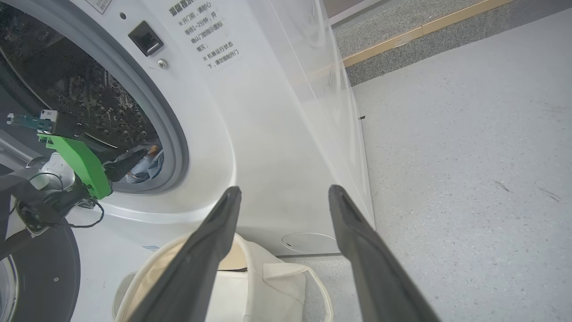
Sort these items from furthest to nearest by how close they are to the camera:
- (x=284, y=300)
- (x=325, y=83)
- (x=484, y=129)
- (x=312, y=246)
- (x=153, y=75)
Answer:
(x=484, y=129) > (x=312, y=246) > (x=284, y=300) > (x=325, y=83) > (x=153, y=75)

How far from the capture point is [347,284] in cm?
42.0

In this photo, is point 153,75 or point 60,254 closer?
point 153,75

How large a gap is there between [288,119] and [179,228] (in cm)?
36.8

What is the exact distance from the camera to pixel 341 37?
84.4 cm

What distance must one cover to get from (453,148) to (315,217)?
39.3 centimetres

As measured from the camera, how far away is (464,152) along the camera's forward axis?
475 mm

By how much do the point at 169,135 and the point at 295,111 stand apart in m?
0.164

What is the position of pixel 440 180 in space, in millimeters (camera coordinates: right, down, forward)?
(335, 43, 463)

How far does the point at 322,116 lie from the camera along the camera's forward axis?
0.793ft

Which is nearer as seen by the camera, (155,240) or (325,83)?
(325,83)

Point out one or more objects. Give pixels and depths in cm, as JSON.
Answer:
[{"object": "washing machine door", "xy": [49, 273], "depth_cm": 37.2}]

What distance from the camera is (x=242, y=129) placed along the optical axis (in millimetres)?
218

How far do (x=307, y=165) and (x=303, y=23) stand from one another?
0.170m

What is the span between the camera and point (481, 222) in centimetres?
38.0

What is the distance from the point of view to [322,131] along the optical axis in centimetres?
23.2

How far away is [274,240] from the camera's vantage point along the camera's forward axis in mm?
418

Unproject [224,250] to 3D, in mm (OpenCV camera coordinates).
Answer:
(-22, 34, 81)
